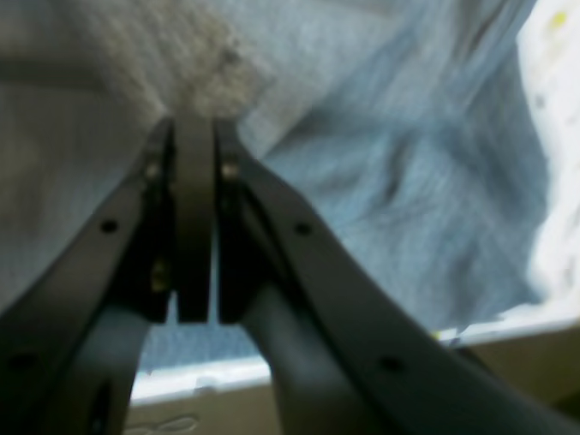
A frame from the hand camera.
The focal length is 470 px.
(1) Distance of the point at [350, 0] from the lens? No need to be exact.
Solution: Approx. 7 in
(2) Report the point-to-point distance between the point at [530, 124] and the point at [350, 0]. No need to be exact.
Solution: Approx. 4 in
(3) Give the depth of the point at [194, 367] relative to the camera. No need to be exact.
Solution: Approx. 8 in
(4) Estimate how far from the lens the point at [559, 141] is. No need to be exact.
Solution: Approx. 9 in
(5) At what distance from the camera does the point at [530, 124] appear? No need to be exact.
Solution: Approx. 9 in
